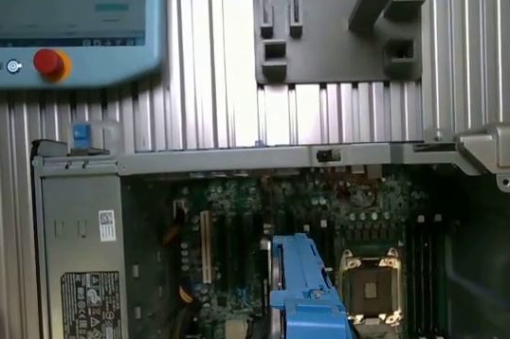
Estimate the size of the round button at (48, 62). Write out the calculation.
Actual size ≈ 3.0 cm
Edge pixels: (48, 49), (48, 76)
Size in the image = 76 − 49 = 27 px
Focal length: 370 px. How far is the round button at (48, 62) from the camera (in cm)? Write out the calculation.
Distance from the camera = focal length × actual size / size in the image = 370 × 3.0 / 27 = 41.1 cm
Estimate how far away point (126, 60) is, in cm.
42.8
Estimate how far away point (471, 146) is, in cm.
30.3
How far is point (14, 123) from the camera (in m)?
0.473
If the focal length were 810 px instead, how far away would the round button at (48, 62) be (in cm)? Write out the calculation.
Distance from the camera = focal length × actual size / size in the image = 810 × 3.0 / 27 = 90.0 cm
